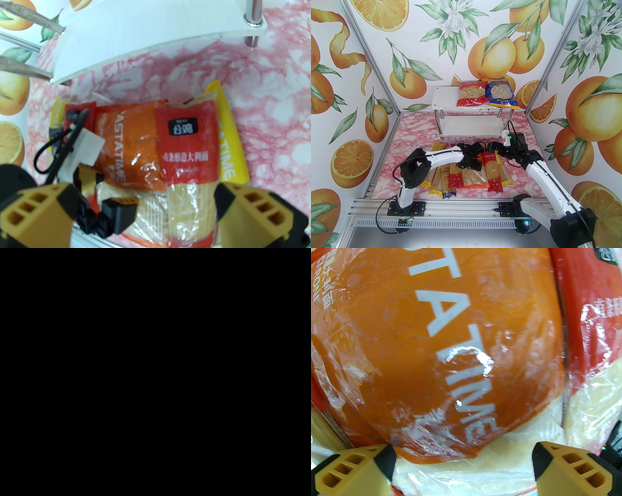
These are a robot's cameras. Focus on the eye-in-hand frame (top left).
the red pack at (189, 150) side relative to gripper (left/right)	right
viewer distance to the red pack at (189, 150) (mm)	199
